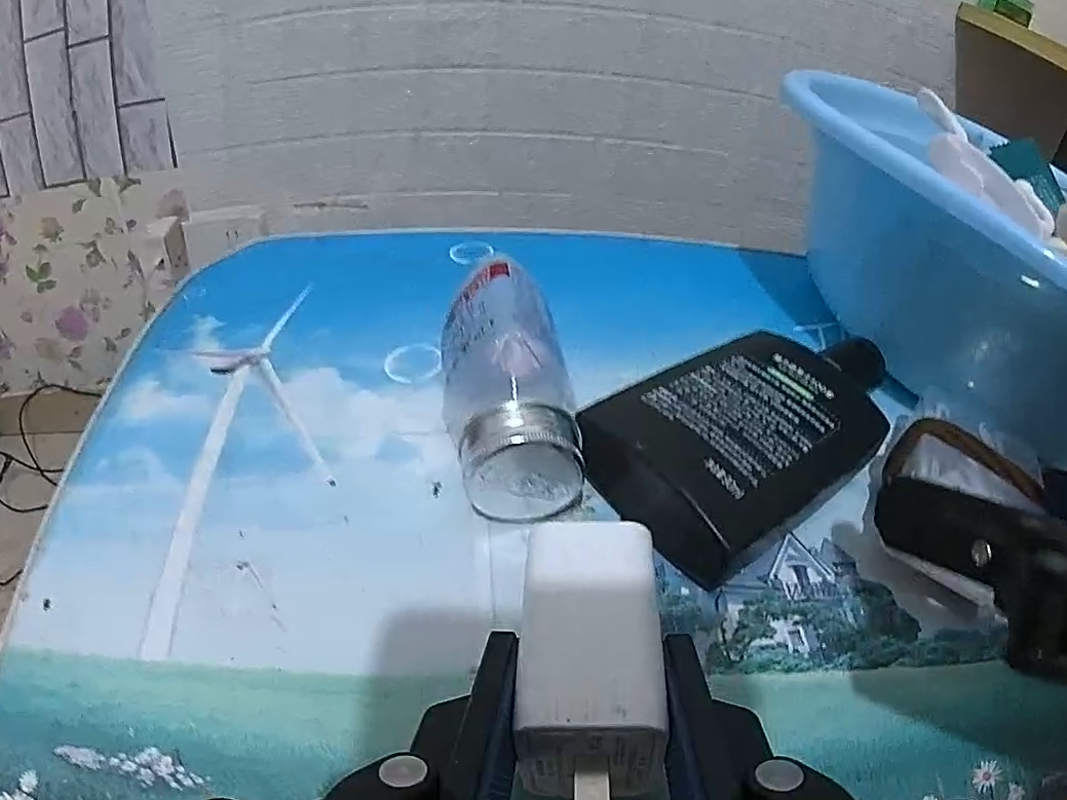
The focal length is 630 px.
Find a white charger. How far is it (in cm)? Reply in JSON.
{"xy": [591, 694], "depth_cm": 9.8}
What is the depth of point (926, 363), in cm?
20.8
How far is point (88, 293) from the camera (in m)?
0.65
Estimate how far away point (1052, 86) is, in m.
0.53
